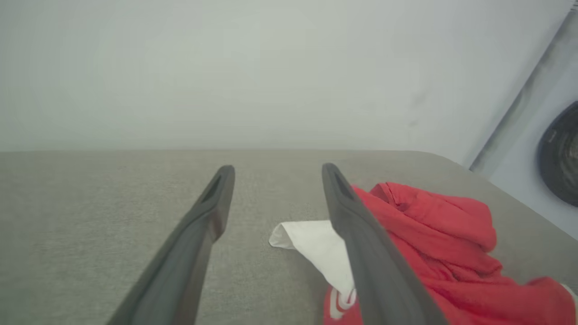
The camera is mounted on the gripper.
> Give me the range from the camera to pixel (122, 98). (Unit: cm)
47.6
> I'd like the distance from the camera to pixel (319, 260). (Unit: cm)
19.3
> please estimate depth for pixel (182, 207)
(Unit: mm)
261
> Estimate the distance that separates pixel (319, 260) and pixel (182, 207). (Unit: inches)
6.7
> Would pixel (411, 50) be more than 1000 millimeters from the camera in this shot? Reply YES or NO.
NO
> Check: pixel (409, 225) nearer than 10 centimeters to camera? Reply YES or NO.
NO
